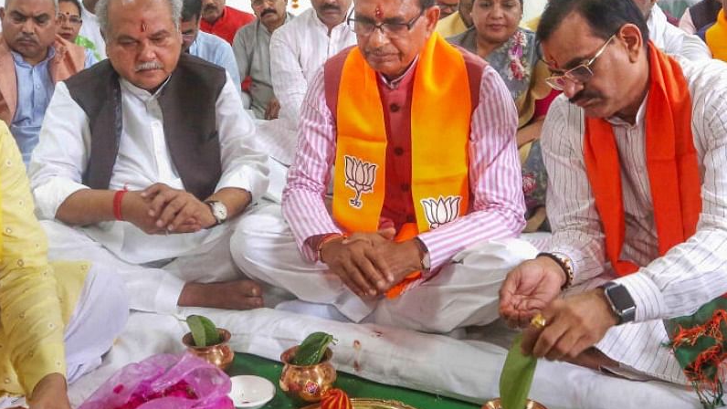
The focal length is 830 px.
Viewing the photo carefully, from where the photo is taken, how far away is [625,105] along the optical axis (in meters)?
2.09

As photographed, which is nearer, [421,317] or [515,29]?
[421,317]

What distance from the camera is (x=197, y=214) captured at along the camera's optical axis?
102 inches

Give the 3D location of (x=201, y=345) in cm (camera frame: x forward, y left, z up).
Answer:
(217, 42, -37)

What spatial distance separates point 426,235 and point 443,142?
34 centimetres

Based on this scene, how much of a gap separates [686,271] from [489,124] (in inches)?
33.6

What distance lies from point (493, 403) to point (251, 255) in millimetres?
1138

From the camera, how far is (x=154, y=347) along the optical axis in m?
2.39

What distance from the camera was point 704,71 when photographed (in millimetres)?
2081

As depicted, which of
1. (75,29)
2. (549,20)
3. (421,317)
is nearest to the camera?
(549,20)

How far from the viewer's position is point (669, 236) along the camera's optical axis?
83.7 inches

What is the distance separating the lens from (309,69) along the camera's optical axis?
4.79 meters

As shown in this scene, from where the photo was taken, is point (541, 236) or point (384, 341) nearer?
point (384, 341)

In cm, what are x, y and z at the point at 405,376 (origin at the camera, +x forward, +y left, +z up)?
(223, -11, -45)

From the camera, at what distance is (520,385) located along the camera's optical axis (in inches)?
65.2

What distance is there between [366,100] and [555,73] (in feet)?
2.40

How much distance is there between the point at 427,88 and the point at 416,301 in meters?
0.65

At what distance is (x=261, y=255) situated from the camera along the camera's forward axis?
266 centimetres

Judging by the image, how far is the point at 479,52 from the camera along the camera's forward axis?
3.69 meters

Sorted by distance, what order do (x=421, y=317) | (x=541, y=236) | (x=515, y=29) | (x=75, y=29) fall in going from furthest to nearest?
(x=75, y=29) > (x=515, y=29) > (x=541, y=236) > (x=421, y=317)

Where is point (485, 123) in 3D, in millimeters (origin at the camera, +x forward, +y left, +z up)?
(2563, -367, 246)

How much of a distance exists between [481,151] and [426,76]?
0.28 meters

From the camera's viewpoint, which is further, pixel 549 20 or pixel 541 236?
pixel 541 236
